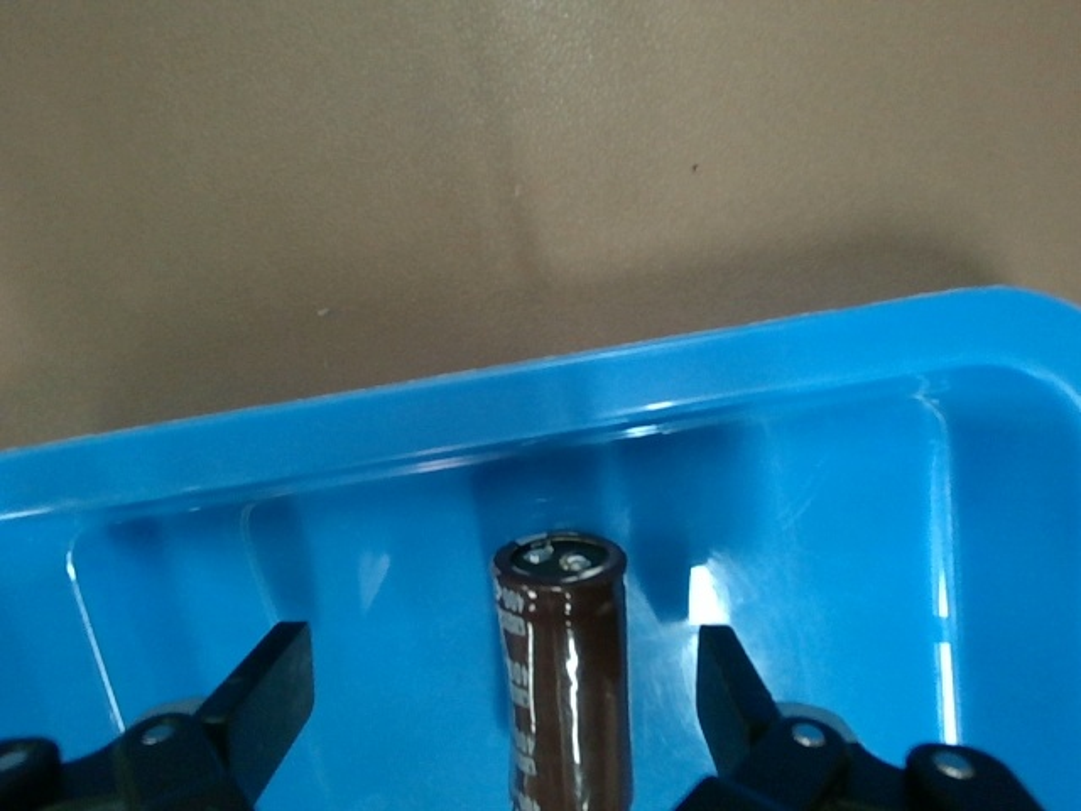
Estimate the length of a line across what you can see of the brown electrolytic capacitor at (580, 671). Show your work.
Actual size ~ 2.5 cm
Edge pixels: (508, 673), (626, 670)
Size in pixels = sqrt((626 - 508)**2 + (673 - 670)**2) = 118 px
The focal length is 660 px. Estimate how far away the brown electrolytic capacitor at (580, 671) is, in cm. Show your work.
Distance = focal length * actual size / size in pixels = 660 * 2.5 / 118 = 14.0 cm
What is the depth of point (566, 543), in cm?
14.7
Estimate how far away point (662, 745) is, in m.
0.17
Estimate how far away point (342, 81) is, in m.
0.14
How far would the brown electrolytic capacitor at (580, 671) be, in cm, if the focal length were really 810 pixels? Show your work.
Distance = focal length * actual size / size in pixels = 810 * 2.5 / 118 = 17.2 cm
